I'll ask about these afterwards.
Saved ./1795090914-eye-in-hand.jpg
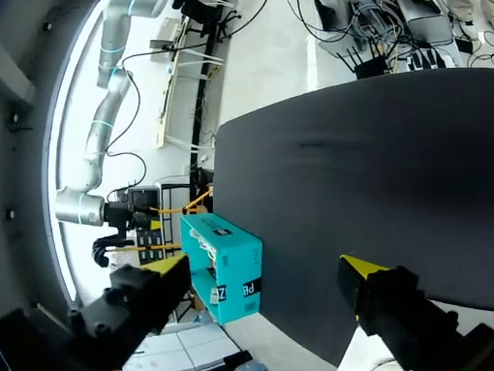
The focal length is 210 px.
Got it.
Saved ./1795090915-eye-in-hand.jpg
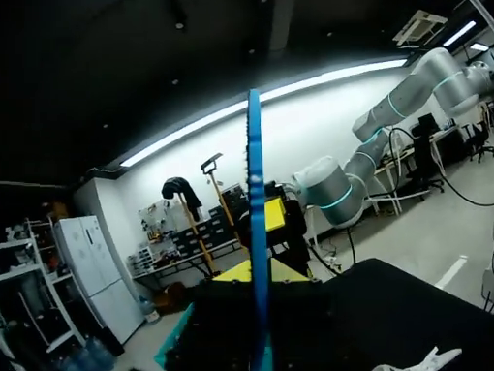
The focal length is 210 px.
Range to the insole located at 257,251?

about 8.5 cm

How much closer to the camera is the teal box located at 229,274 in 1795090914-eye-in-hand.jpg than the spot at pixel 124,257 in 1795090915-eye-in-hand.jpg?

226.5 cm

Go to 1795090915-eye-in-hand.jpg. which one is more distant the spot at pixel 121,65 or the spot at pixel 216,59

the spot at pixel 216,59

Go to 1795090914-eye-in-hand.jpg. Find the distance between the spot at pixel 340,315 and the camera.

about 36.0 cm

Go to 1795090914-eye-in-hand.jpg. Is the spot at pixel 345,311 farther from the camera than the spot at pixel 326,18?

no

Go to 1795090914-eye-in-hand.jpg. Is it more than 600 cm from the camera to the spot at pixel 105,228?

no

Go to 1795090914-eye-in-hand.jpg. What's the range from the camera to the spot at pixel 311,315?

about 43.4 cm

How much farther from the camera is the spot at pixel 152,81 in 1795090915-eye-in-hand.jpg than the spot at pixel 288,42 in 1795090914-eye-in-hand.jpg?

112.1 cm

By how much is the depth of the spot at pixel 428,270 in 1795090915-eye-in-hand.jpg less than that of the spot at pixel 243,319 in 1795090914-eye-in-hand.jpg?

124.1 cm

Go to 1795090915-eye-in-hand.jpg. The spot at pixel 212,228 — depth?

about 283.7 cm

